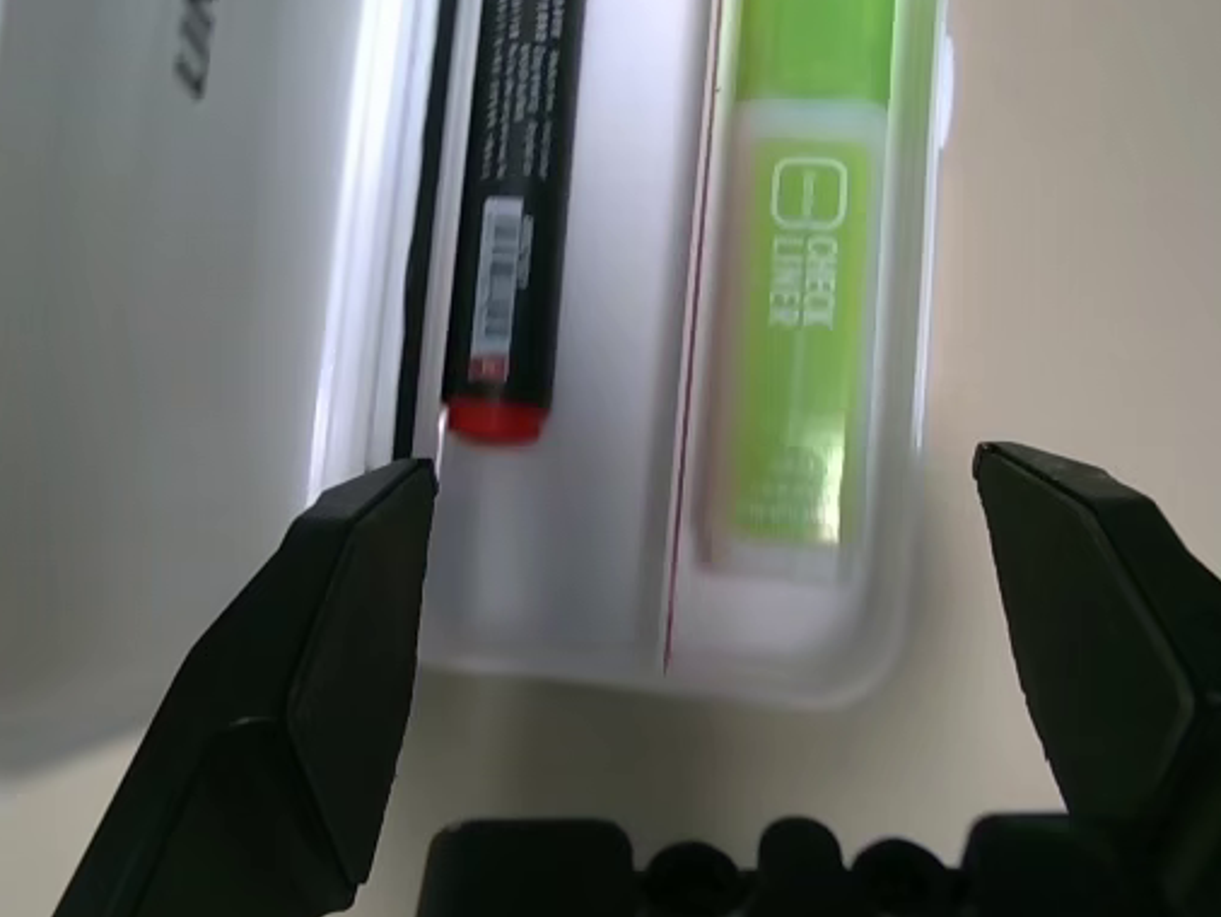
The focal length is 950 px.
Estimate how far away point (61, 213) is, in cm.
8.8
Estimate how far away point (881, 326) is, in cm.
15.8
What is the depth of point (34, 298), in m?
0.085
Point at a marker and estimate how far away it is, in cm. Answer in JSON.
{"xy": [503, 331], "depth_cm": 15.2}
